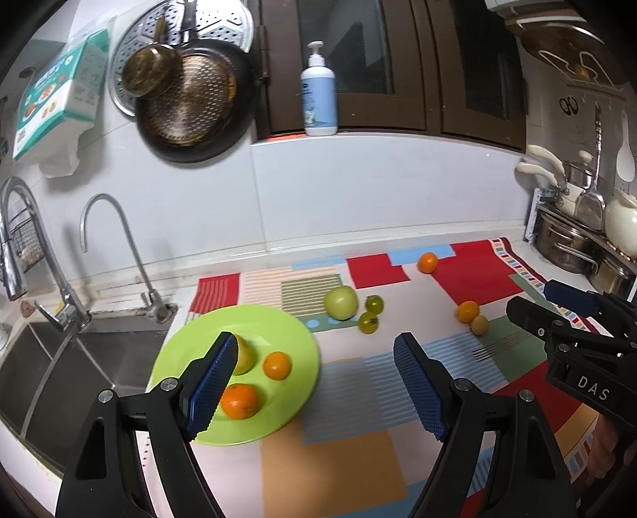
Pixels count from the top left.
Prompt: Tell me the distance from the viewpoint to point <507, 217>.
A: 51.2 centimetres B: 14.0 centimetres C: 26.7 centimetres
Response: A

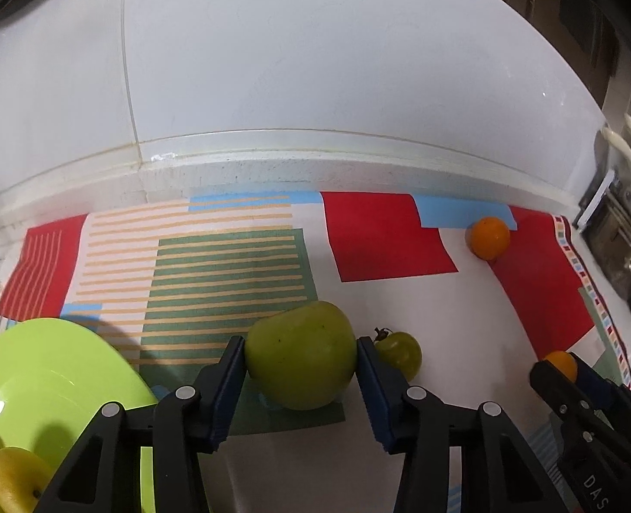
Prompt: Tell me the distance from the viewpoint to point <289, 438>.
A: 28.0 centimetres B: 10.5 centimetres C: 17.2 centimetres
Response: B

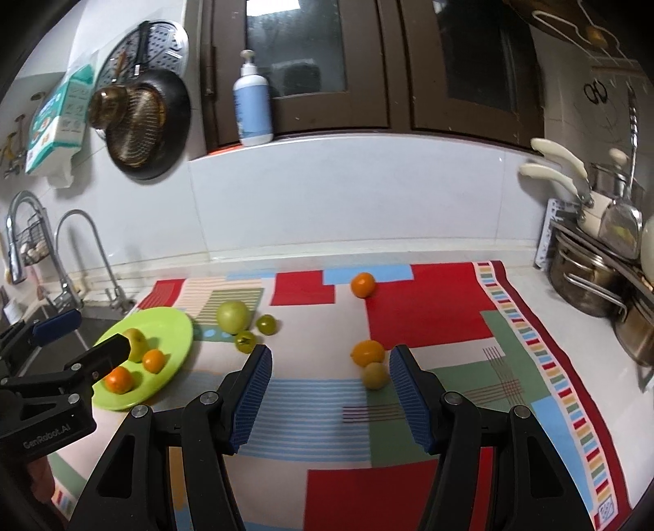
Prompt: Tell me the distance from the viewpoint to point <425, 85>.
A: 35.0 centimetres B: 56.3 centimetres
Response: A

